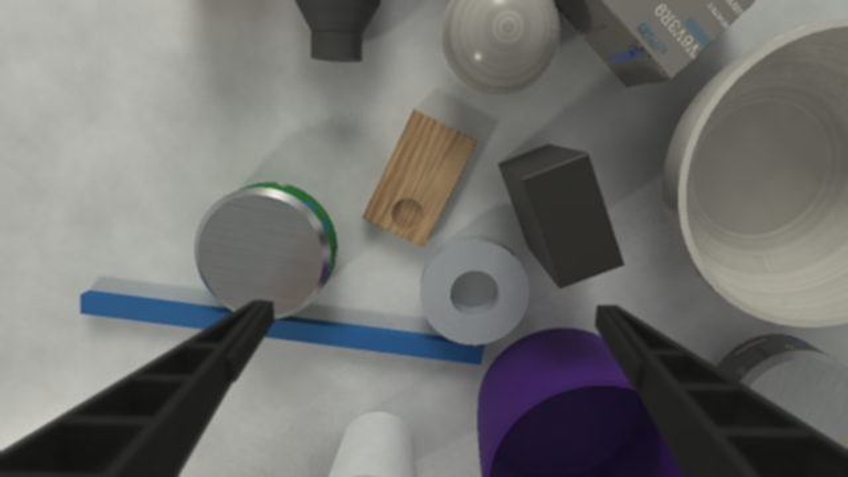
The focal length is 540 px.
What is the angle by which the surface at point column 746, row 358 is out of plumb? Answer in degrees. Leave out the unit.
0
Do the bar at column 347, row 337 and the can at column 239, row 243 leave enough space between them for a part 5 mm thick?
Yes
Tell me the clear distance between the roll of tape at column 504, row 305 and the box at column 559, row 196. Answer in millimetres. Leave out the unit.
10
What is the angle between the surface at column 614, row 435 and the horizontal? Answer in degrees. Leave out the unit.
0
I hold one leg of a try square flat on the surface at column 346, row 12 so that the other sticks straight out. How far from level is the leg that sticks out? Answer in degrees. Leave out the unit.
52
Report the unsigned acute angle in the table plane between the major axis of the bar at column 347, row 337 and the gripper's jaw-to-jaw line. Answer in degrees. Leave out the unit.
7
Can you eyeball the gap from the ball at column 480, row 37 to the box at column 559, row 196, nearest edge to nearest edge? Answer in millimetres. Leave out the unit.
38
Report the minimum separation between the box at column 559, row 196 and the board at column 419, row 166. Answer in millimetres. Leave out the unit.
19
